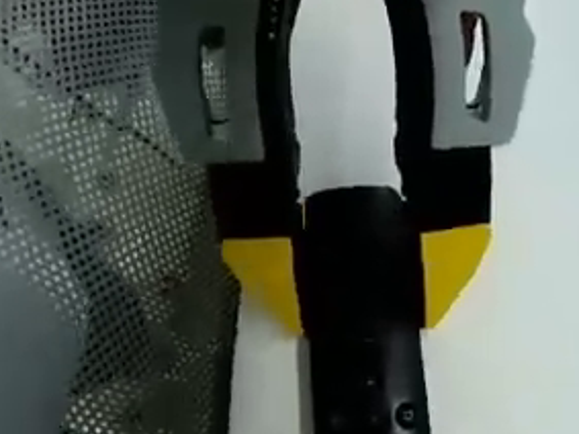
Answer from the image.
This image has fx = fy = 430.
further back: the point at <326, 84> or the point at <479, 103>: point at <326, 84>
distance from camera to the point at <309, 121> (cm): 20.1
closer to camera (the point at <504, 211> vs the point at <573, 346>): point at <573, 346>
